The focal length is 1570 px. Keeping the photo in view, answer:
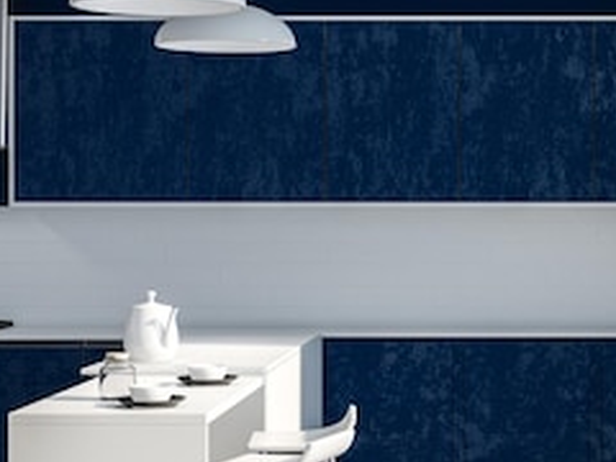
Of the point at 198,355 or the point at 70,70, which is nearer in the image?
the point at 198,355

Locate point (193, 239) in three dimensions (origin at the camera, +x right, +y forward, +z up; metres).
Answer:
(-0.54, 7.62, -0.04)

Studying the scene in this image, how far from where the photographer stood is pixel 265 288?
7584mm

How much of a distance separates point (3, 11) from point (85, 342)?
157 centimetres

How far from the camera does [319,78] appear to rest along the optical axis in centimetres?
719

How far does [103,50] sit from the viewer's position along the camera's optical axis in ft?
23.9

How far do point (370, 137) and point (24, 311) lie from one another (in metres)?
1.90

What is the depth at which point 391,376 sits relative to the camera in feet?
22.9

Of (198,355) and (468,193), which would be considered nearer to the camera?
(198,355)

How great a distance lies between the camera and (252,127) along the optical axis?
7.23 m

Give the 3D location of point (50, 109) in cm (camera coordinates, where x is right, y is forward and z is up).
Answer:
(-115, 729, 55)

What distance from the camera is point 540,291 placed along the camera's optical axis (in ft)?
24.4

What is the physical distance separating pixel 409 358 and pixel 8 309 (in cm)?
201

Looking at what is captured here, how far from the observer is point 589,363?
6.86 metres

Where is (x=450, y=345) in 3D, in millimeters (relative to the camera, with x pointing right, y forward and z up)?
(628, 6934, -505)

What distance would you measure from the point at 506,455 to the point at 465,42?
1870 mm

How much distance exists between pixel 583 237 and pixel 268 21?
2.24 metres

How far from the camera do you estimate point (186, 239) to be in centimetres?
762

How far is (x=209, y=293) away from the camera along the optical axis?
7.61 m

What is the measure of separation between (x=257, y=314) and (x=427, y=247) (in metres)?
0.87
